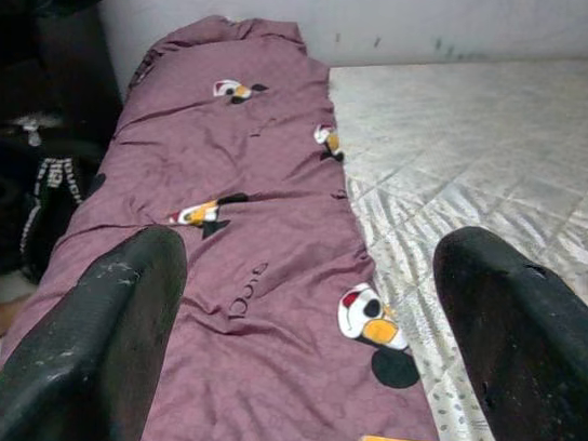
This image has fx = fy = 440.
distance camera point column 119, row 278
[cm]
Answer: 7.0 centimeters
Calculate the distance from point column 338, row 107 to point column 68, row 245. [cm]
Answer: 66.5 centimeters
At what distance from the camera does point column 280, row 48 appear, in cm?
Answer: 112.7 centimeters
